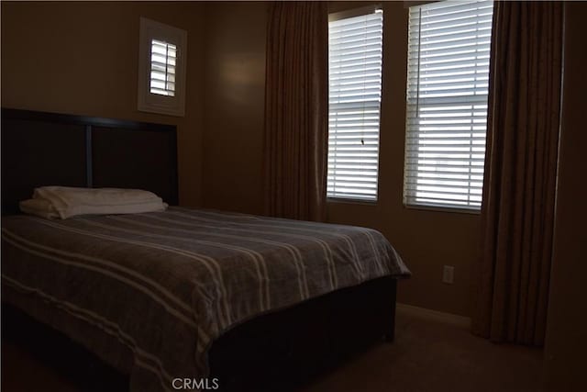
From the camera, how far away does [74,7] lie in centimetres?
326

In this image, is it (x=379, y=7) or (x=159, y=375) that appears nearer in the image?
(x=159, y=375)

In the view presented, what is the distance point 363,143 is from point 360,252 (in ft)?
4.16

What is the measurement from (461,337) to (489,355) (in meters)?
0.26

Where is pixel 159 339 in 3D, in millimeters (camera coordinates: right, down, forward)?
(-451, 481, 1478)

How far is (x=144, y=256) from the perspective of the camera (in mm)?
1688

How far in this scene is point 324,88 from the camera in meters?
3.42

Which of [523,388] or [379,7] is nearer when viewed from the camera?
[523,388]

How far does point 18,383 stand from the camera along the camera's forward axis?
201 centimetres

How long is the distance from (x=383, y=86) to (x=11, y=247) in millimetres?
2567

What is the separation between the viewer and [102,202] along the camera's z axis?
9.29 feet

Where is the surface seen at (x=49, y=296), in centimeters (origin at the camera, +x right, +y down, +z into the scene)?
(-107, 44, 194)

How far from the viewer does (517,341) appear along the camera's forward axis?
2658 mm

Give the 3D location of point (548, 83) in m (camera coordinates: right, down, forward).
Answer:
(1.45, -0.64, 2.50)

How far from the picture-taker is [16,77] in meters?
2.98

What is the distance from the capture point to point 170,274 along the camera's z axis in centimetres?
155

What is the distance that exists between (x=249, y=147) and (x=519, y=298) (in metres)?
2.47

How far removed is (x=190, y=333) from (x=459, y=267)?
6.96 feet

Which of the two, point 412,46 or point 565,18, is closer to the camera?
point 565,18

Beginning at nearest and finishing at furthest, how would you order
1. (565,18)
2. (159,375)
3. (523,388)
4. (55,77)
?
(565,18), (159,375), (523,388), (55,77)

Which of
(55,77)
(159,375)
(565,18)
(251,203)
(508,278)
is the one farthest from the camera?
(251,203)

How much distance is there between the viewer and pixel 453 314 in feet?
9.89

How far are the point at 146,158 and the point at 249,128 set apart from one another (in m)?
0.95
